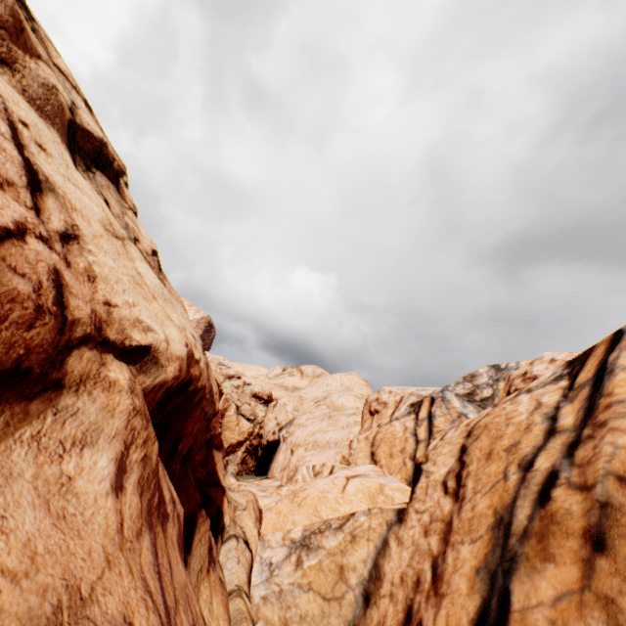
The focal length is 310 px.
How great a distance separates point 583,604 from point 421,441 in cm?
1633

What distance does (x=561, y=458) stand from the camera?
6.76 meters

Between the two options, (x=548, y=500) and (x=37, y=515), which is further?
(x=548, y=500)

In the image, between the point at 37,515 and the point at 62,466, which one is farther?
the point at 62,466

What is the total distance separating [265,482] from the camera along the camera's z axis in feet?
87.2

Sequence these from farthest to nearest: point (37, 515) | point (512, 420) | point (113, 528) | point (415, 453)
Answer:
point (415, 453) > point (512, 420) > point (113, 528) > point (37, 515)

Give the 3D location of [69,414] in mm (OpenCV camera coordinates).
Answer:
(-2844, 1184, 3662)

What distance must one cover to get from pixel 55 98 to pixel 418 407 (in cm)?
2295

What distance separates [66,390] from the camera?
370 centimetres

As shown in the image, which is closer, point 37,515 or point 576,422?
point 37,515

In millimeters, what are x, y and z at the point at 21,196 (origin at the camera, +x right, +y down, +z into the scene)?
(-3775, -1511, 4047)

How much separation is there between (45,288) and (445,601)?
389 inches

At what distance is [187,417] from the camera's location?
800 cm

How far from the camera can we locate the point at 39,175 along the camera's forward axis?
466cm

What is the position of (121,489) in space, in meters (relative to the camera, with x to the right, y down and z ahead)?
(-2.43, 2.24, 3.97)

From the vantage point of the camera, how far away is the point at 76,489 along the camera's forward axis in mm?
3365

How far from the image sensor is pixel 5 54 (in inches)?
214

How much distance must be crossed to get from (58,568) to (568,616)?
6.34 meters

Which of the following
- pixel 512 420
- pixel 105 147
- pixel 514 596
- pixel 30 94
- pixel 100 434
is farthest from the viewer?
pixel 512 420

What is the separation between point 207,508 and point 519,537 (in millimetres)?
10382

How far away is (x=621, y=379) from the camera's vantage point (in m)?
6.54

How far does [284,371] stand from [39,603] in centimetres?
6683

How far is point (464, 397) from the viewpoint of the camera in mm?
20422
